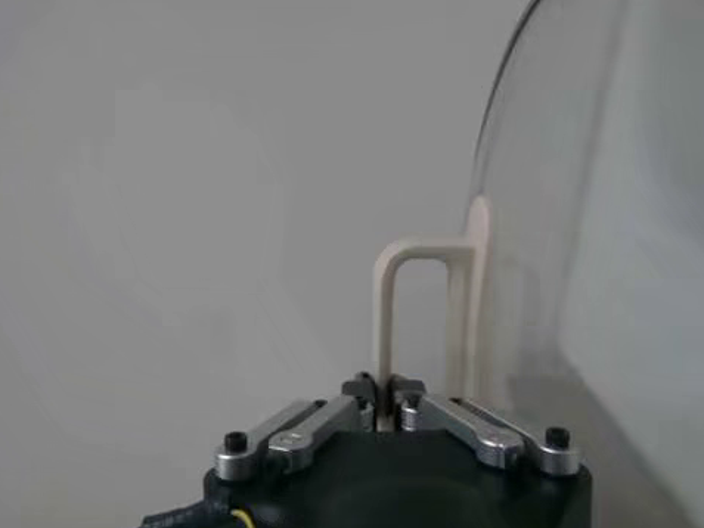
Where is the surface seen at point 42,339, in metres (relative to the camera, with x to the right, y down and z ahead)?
(-0.376, 0.092, 0.585)

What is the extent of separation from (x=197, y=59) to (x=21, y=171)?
237 mm

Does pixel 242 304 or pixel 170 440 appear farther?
pixel 170 440

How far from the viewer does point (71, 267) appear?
0.559 meters

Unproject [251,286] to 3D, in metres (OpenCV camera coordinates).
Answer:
(-0.116, 0.027, 0.560)

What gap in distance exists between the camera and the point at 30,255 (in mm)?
557

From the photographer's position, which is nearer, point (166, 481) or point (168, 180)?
point (168, 180)

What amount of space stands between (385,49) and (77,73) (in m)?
0.320

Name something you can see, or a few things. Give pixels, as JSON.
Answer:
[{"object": "handle", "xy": [428, 313]}, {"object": "glass cover", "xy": [647, 263]}]

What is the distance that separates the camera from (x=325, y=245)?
54.6cm

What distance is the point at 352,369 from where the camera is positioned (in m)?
0.588

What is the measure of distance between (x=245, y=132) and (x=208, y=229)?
11.5 centimetres

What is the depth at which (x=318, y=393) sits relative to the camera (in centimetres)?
59.7

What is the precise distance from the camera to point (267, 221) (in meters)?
0.540

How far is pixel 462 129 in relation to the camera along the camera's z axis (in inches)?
20.01

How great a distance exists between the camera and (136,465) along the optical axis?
0.630 m

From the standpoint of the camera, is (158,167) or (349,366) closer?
(158,167)

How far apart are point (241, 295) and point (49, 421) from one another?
1.019ft
